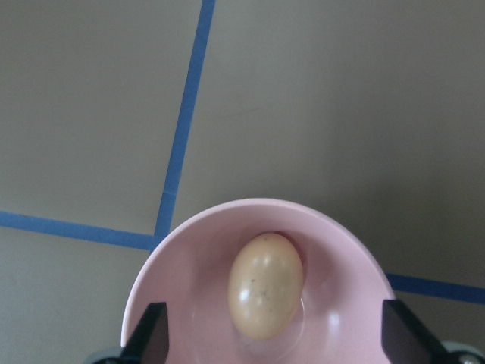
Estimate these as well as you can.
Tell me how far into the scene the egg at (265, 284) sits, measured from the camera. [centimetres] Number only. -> 19.3
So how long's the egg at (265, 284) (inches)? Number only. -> 2.3
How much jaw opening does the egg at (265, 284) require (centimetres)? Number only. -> 4.2
